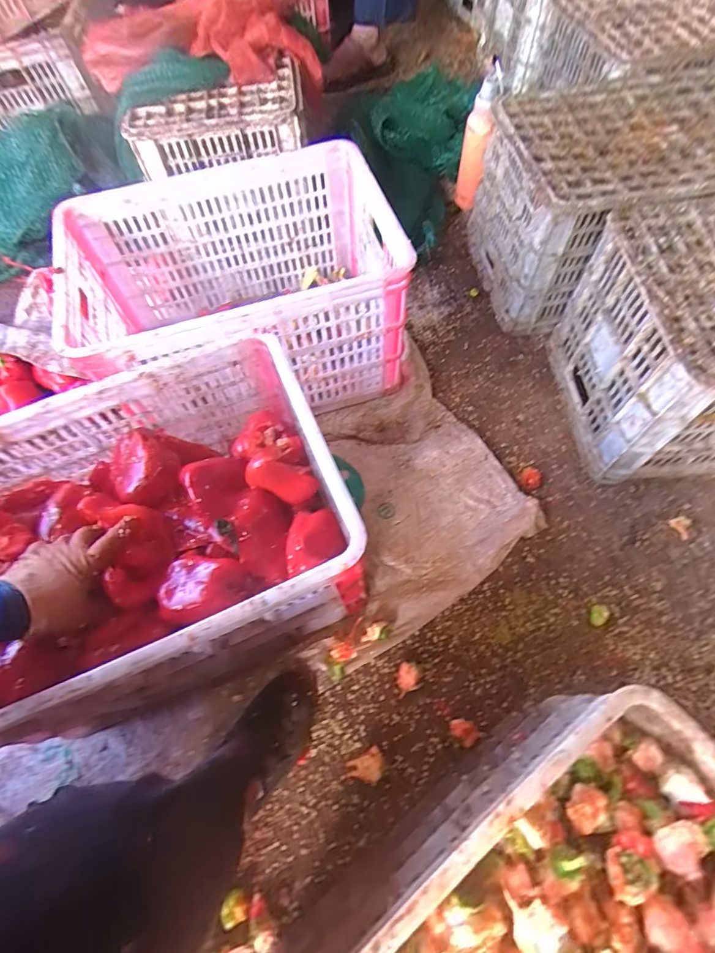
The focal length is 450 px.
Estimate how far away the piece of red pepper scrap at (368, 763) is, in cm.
61.7
